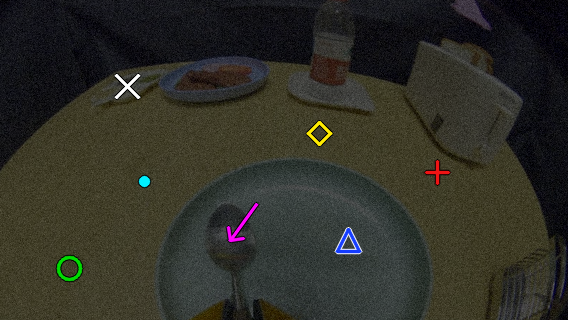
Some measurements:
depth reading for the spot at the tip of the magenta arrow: 15.1 cm
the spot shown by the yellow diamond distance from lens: 30.3 cm
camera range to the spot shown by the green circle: 11.5 cm
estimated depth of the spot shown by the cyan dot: 20.9 cm
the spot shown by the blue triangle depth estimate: 17.2 cm
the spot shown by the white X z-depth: 39.0 cm
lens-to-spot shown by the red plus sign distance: 27.2 cm
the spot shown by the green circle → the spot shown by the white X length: 42.8 cm
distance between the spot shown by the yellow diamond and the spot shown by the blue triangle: 17.3 cm
